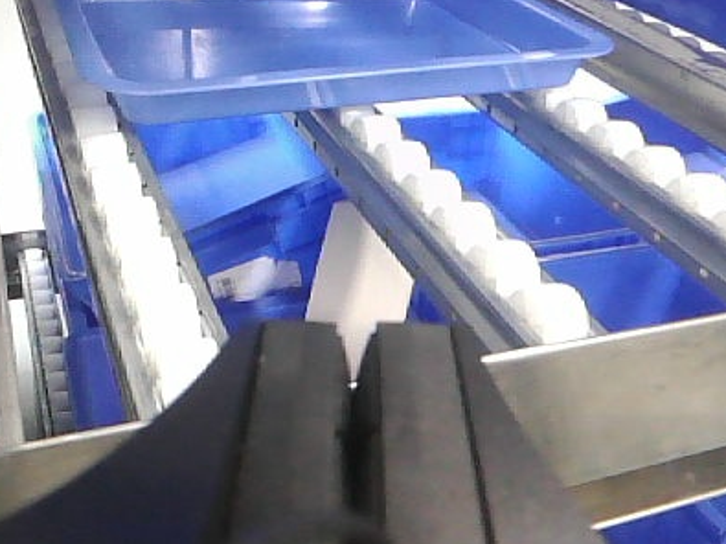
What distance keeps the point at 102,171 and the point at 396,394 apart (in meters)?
0.351

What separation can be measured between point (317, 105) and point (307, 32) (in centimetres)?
15.1

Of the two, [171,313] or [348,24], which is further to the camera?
[348,24]

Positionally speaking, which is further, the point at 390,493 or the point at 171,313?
the point at 171,313

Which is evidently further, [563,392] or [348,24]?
[348,24]

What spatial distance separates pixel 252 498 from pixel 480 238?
36.9cm

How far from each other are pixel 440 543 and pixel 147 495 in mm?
24

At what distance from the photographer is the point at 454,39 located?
0.599 m

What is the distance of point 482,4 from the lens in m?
0.634

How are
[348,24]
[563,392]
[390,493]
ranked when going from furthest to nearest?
[348,24], [563,392], [390,493]

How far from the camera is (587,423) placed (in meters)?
0.336

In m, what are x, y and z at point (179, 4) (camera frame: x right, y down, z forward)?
(-0.134, -0.195, 0.641)

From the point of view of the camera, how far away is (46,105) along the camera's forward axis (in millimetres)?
490

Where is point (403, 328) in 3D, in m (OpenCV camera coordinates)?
(0.005, 0.007, 0.108)

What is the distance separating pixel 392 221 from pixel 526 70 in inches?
4.79

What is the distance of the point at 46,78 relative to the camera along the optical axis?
507 mm

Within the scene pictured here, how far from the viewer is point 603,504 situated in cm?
35.2

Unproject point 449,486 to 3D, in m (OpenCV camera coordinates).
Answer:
(0.008, 0.019, 0.083)

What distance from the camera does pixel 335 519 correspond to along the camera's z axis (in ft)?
0.258

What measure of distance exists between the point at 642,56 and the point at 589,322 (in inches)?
14.01

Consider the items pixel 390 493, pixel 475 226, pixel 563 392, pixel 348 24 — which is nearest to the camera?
pixel 390 493

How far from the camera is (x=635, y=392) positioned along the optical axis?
1.115 ft

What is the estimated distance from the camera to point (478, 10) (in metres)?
0.635
